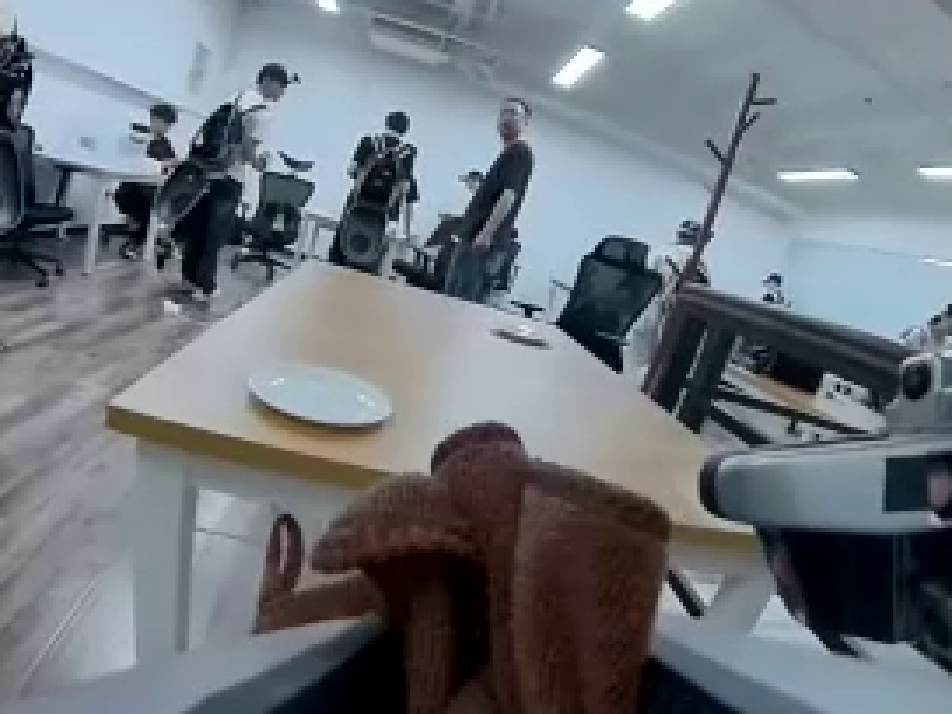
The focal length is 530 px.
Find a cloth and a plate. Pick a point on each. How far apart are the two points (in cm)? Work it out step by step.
Cloth: pixel (558, 593), depth ≈ 8.2 cm
Plate: pixel (320, 400), depth ≈ 54.4 cm
Gap in the image plane ≈ 19.4 cm
Depth gap = 54.4 − 8.2 = 46.2 cm
Straight-line distance = √(gap in the image plane² + depth gap²) = √(19.4² + 46.2²) = 50.1 cm
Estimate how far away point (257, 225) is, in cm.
443.4
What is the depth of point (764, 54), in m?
4.163
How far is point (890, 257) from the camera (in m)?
4.608
